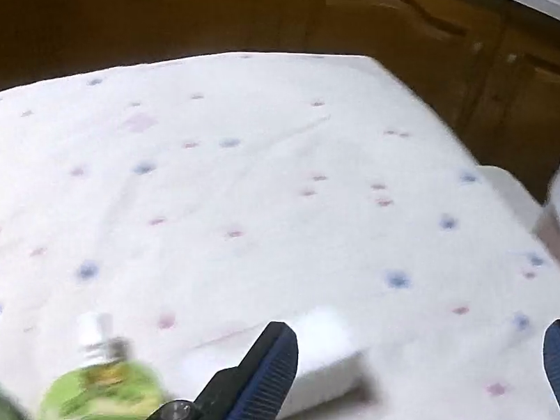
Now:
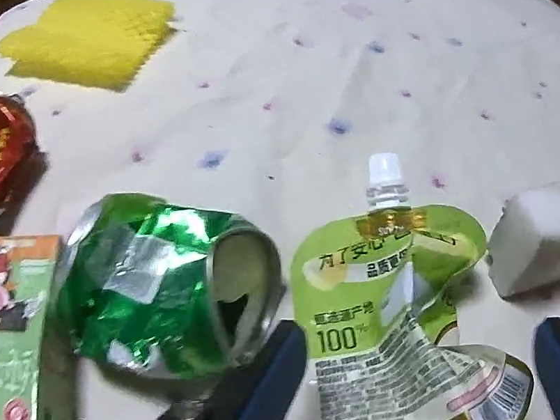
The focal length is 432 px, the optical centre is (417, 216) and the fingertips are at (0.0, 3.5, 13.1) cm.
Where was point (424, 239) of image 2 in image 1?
[107, 402]
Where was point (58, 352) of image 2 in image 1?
out of view
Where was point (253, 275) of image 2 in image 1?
out of view
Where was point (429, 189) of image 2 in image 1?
[153, 332]
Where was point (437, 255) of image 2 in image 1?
[116, 416]
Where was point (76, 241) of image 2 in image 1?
out of view
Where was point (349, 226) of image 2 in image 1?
[74, 378]
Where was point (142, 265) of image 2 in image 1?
out of view
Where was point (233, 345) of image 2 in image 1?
out of view
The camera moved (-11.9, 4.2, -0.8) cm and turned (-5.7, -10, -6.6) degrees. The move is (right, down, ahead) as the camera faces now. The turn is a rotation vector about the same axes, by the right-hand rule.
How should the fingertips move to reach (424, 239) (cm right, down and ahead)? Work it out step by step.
Match in image 1: (107, 402)
Lens distortion: too large to triangulate
Depth ≈ 17.3 cm
Right of the camera = (x - centre x) · depth / focal length = (424 - 417) · 17.3 / 432 = 0.3 cm
Down from the camera = (y - centre y) · depth / focal length = (239 - 216) · 17.3 / 432 = 0.9 cm
From the fingertips = (right, down, depth) - fingertips = (0.3, 0.9, 17.3) - (0.0, 3.5, 13.1) = (0.3, -2.6, 4.2) cm
Between the fingers? no
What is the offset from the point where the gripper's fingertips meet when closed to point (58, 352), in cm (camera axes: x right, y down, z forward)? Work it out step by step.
Match in image 1: out of view, so can't triangulate
Depth ≈ 11.5 cm
Right of the camera ≈ -13.6 cm
Down from the camera ≈ 5.2 cm
From the fingertips = (right, down, depth) - fingertips = (-13.6, 5.2, 11.5) - (0.0, 3.5, 13.1) = (-13.6, 1.7, -1.6) cm
Between the fingers? no
